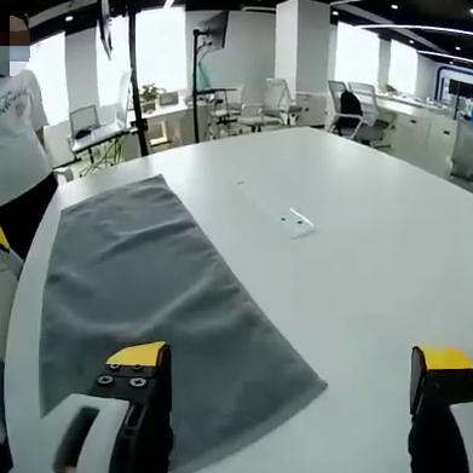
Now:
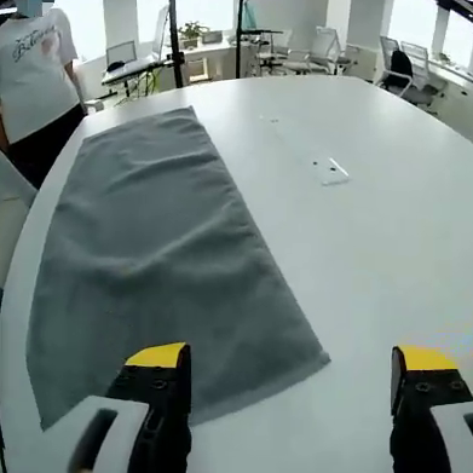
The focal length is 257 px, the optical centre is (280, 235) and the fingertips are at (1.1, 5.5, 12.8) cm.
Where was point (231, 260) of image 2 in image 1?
[224, 315]
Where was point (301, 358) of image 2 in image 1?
[301, 388]
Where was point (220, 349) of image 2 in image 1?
[228, 391]
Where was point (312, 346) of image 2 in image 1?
[309, 376]
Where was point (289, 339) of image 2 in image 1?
[287, 374]
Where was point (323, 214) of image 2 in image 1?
[297, 264]
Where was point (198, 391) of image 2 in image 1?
[214, 429]
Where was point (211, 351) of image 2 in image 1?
[219, 394]
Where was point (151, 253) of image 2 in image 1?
[149, 316]
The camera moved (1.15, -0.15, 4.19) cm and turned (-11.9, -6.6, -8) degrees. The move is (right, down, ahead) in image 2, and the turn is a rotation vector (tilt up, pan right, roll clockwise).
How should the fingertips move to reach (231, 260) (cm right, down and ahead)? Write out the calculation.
Match in image 1: (224, 315)
Lens distortion: too large to triangulate
Depth ≈ 28.4 cm
Right of the camera = (x − centre x) × depth ÷ focal length = (231 − 280) × 28.4 ÷ 257 = -5.4 cm
Down from the camera = (y − centre y) × depth ÷ focal length = (260 − 235) × 28.4 ÷ 257 = 2.8 cm
From the fingertips = (right, down, depth) − fingertips = (-5.4, 2.8, 28.4) − (1.1, 5.5, 12.8) = (-6.5, -2.7, 15.6) cm
If I closed now, would that point be between the fingertips? no
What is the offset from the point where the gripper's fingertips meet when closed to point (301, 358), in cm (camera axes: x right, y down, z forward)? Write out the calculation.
Match in image 1: (301, 388)
Lens distortion: too large to triangulate
Depth ≈ 21.3 cm
Right of the camera ≈ 1.9 cm
Down from the camera ≈ 11.2 cm
From the fingertips = (right, down, depth) − fingertips = (1.9, 11.2, 21.3) − (1.1, 5.5, 12.8) = (0.8, 5.7, 8.5) cm
If I closed now, would that point be between the fingertips? no
